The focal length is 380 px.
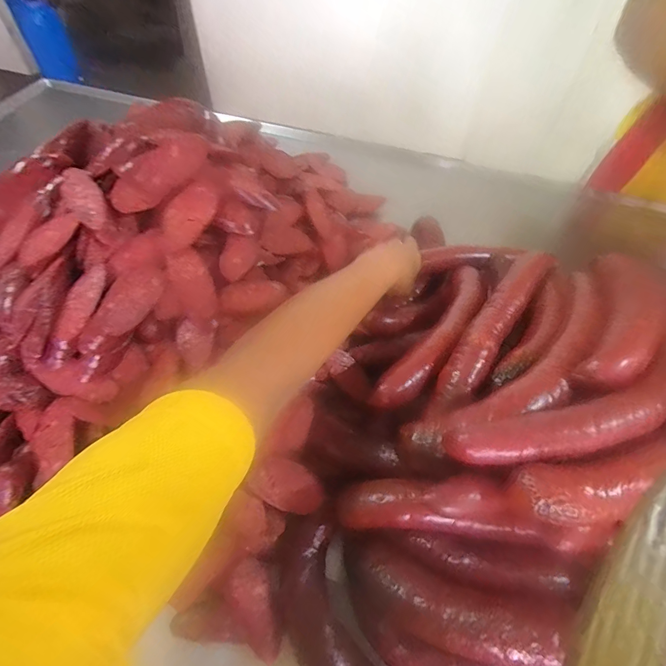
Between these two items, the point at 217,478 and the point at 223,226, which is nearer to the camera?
the point at 217,478

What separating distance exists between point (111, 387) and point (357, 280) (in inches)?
10.05

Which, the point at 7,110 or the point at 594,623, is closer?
the point at 594,623

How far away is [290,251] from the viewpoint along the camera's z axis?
1.577 ft

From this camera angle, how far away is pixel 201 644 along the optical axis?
31.6 cm

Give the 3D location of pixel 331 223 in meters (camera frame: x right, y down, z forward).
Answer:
(-0.002, -0.154, 0.537)

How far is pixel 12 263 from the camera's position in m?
0.371

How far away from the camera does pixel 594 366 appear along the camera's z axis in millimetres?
308

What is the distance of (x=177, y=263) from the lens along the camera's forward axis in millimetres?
381

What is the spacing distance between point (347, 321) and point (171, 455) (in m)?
0.192

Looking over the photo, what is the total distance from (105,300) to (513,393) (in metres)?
0.367

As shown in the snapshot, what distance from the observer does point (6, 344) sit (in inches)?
14.48

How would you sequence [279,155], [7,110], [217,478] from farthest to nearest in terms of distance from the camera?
[7,110] → [279,155] → [217,478]

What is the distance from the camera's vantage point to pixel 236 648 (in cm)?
31.8

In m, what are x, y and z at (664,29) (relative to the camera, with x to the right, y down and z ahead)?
(0.566, -0.517, 0.649)

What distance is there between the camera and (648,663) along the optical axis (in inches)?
6.02

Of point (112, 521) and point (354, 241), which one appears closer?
point (112, 521)

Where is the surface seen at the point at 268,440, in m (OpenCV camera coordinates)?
(-0.061, 0.101, 0.358)

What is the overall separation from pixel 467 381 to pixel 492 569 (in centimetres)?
14.8

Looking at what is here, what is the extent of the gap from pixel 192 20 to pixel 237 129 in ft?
6.689

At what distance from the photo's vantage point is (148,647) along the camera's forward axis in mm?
309

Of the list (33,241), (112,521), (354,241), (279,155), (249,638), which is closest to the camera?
(112,521)

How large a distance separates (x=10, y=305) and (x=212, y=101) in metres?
2.352
